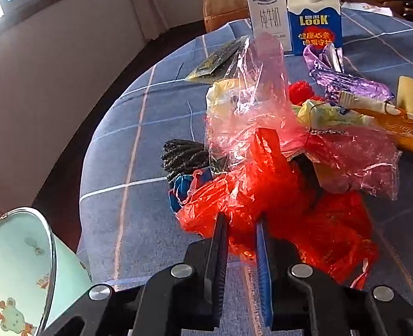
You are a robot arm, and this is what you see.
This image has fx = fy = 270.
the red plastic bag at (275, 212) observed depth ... 119 mm
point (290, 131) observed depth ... 128 mm
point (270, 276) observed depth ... 77 mm
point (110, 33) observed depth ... 1810 mm
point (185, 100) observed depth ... 319 mm
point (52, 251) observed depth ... 222 mm
